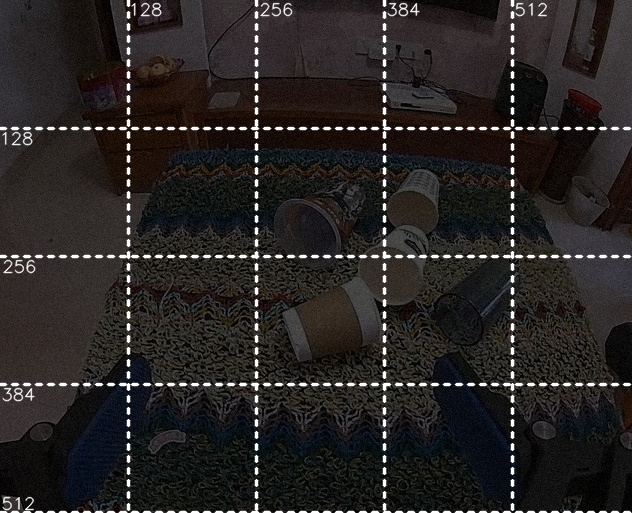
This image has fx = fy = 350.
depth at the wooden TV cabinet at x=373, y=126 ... 138.2cm.
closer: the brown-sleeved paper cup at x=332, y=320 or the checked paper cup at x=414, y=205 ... The brown-sleeved paper cup.
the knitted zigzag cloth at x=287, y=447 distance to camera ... 28.9cm.
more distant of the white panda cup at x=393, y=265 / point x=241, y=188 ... Point x=241, y=188.
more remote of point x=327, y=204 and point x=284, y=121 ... Point x=284, y=121.
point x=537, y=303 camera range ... 40.2cm.
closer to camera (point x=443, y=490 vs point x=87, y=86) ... Point x=443, y=490.
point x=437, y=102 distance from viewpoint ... 139.4cm.
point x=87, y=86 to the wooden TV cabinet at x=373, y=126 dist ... 118.8cm.
